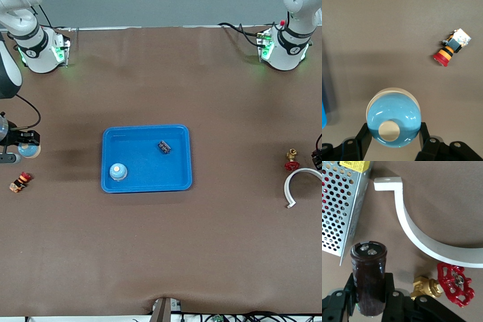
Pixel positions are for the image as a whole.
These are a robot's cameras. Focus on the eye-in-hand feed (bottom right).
**The capacitor at (x=368, y=277) — how wide is it in reality? (Unit: m)**
0.025 m

**What's the distance from my viewpoint to the capacitor at (x=368, y=277)? (Unit: m)**
0.120 m

**Compute the real length of the capacitor at (x=368, y=277). (Unit: m)**
0.064 m

**How far is it from the capacitor at (x=368, y=277) over to the little brass valve at (x=446, y=283)? (Unit: m)**
0.092 m

